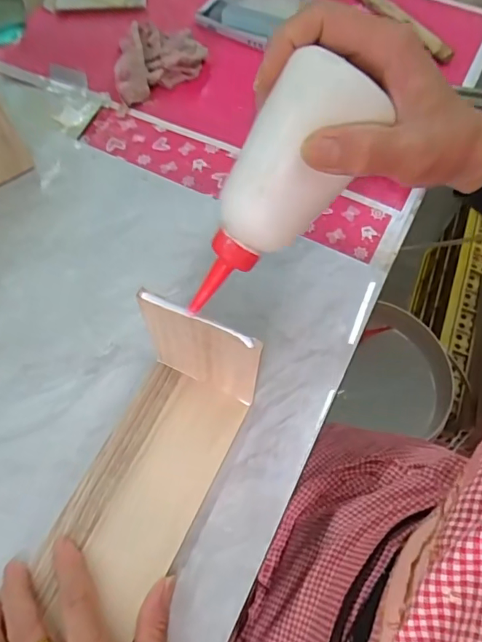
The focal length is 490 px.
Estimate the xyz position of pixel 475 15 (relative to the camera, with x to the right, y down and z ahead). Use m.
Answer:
(0.326, -0.425, 0.679)

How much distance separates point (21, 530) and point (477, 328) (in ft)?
2.470

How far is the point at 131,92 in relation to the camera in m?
0.580

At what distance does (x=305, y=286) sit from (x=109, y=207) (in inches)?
8.29

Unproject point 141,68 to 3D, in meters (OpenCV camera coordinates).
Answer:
(-0.120, -0.304, 0.587)

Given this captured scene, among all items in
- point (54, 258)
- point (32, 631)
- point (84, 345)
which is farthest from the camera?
point (54, 258)

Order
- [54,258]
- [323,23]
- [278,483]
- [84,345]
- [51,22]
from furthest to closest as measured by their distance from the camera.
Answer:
[51,22] → [54,258] → [84,345] → [278,483] → [323,23]

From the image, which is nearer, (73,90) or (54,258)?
(54,258)

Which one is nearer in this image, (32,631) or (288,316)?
(32,631)

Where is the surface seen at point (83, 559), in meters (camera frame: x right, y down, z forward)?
(-0.106, 0.160, 0.326)

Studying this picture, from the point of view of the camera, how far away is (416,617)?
7.26 inches

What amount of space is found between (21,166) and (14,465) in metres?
0.296

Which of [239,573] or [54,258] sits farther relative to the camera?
[54,258]

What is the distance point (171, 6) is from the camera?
2.241ft

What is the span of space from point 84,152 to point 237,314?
25.1cm

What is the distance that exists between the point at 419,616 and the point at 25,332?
361mm

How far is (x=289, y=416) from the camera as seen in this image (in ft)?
1.303

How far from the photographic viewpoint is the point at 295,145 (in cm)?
23.7

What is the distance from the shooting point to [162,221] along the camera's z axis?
47.8 cm

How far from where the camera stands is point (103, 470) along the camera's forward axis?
0.367 m

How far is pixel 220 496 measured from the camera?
14.38 inches

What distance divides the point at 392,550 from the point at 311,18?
0.332 metres

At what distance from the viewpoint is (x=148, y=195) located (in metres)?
0.495
